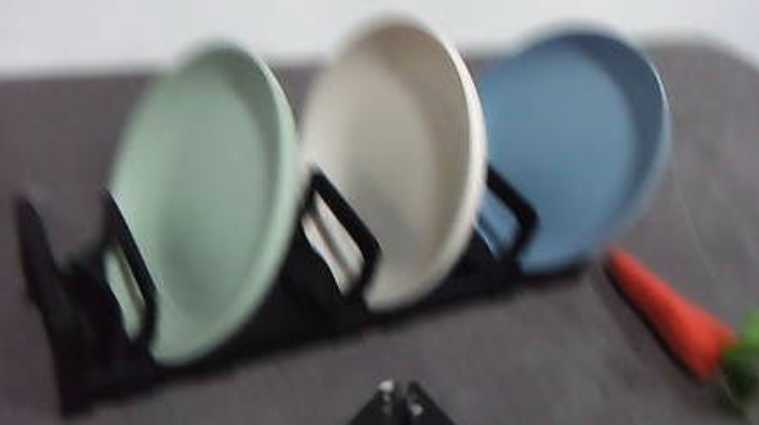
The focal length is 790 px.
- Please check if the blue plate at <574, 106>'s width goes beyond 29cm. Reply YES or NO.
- NO
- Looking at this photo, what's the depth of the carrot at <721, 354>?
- ~55.4cm
